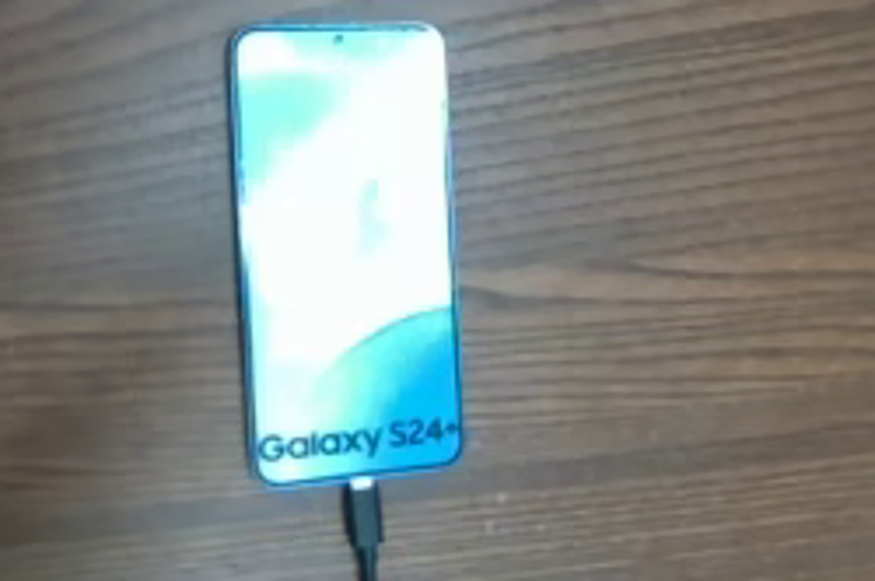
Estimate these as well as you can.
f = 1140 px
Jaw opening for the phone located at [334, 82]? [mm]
To fit around the phone located at [334, 82], the fingers should spread 75 millimeters.

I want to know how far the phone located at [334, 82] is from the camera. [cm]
In this image, the depth of the phone located at [334, 82] is roughly 39.9 centimeters.

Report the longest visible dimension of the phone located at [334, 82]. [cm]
The longest measurement of the phone located at [334, 82] is around 15.6 centimeters.

